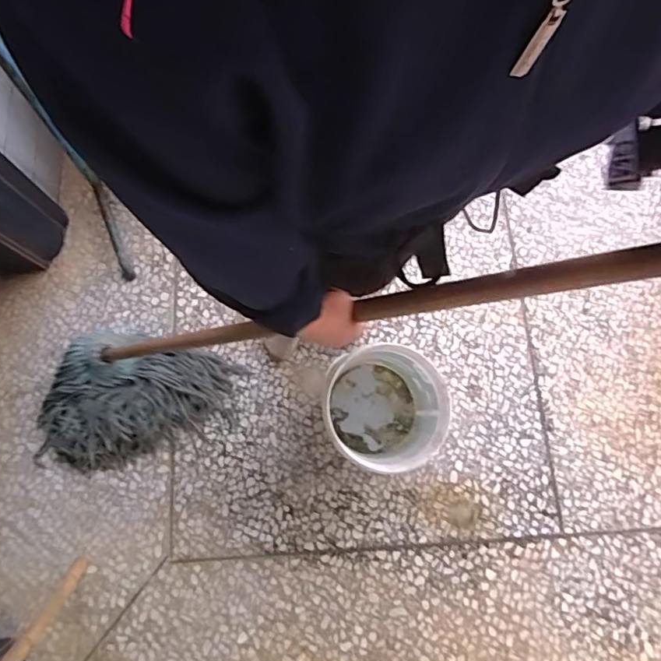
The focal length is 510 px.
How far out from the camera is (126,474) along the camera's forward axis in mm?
1178

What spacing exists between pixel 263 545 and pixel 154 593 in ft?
0.817

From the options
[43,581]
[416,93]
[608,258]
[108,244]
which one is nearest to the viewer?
[416,93]

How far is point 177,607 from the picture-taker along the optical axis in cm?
114.9

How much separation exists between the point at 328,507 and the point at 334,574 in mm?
133

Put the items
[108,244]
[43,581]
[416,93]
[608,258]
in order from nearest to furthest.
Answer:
[416,93] → [608,258] → [43,581] → [108,244]

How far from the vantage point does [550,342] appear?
1.323 meters

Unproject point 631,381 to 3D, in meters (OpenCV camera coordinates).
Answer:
(0.734, 0.113, 1.320)

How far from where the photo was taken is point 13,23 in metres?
0.200

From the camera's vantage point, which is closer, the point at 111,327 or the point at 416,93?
the point at 416,93

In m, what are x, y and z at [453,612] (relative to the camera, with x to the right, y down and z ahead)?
(0.256, 0.589, 1.186)

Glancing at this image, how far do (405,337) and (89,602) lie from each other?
90.4 centimetres

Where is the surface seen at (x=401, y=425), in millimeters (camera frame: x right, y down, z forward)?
(161, 212, 1249)

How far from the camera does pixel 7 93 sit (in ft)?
3.288

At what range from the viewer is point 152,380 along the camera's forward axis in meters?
1.170

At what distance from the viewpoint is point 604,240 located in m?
1.375

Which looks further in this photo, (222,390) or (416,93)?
(222,390)

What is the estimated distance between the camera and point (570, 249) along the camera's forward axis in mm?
1364

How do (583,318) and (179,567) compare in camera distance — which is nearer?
(179,567)

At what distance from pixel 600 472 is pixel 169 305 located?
3.601 ft

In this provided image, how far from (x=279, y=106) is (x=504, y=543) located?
124.0 cm

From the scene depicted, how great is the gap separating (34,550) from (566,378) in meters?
1.278

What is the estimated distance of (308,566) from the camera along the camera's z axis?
1.183 metres
